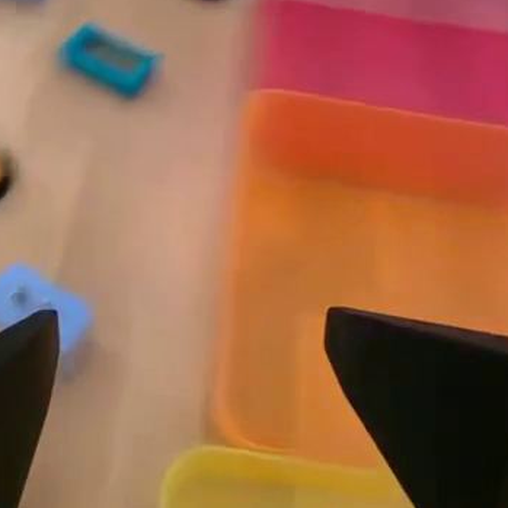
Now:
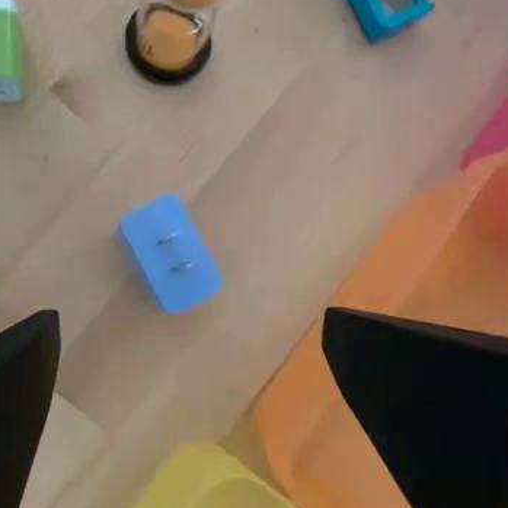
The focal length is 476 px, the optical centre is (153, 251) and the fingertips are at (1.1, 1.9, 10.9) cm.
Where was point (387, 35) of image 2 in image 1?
[139, 87]
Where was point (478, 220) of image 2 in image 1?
[272, 165]
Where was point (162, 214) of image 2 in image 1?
[13, 280]
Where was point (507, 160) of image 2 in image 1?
[257, 106]
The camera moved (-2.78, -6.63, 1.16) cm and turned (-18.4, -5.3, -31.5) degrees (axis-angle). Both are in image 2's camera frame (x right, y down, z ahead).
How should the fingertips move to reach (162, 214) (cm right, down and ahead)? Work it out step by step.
In image 1: (13, 280)
Lens distortion: small
Without the rotation = (13, 280) rotated by (18.4, 5.3, 31.5) degrees = (99, 63)
Shift in y = 63 - 214 = -151 px
Pixels from centre = 63 - 251 = -188 px
Depth = (focal length · move down - pixels from centre · move ahead) / shift = (476 · (-6.63) - (-188) · 1.16) / (-151) = (-3155.88 - (-218.08)) / (-151) = -2937.8 / (-151) = 19.5 cm
Right of the camera = (x - centre x) · depth / focal length = (162 - 153) · 19.5 / 476 = 0.4 cm
Down from the camera = (y - centre y) · depth / focal length = (214 - 251) · 19.5 / 476 = -1.5 cm
From the fingertips = (right, down, depth) - fingertips = (0.4, -1.5, 19.5) - (1.1, 1.9, 10.9) = (-0.7, -3.4, 8.6) cm
Between the fingers? no
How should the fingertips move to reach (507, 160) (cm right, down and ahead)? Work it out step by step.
In image 1: (257, 106)
Lens distortion: small
Without the rotation = (257, 106) rotated by (18.4, 5.3, 31.5) degrees = (439, 24)
Shift in y = 24 - 160 = -136 px
Pixels from centre = 24 - 251 = -227 px
Depth = (focal length · move down - pixels from centre · move ahead) / shift = (476 · (-6.63) - (-227) · 1.16) / (-136) = (-3155.88 - (-263.32)) / (-136) = -2892.56 / (-136) = 21.3 cm
Right of the camera ≈ 16.1 cm
Down from the camera ≈ -4.1 cm
From the fingertips = (right, down, depth) - fingertips = (16.1, -4.1, 21.3) - (1.1, 1.9, 10.9) = (15.0, -6.0, 10.4) cm
Between the fingers? no
